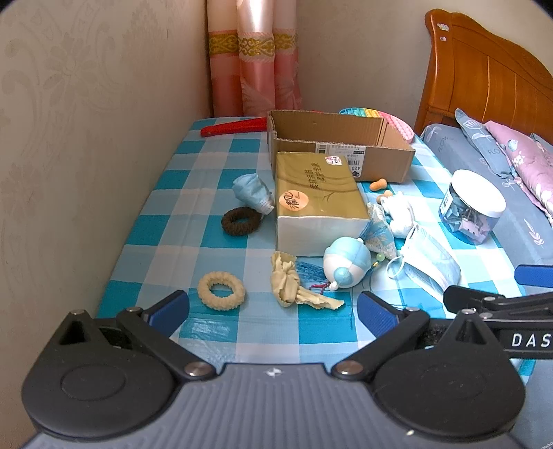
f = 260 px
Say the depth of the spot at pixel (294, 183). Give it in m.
0.282

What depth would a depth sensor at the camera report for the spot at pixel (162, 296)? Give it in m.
0.249

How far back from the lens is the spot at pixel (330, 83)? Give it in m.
1.070

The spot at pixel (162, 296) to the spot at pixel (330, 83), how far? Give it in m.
1.205

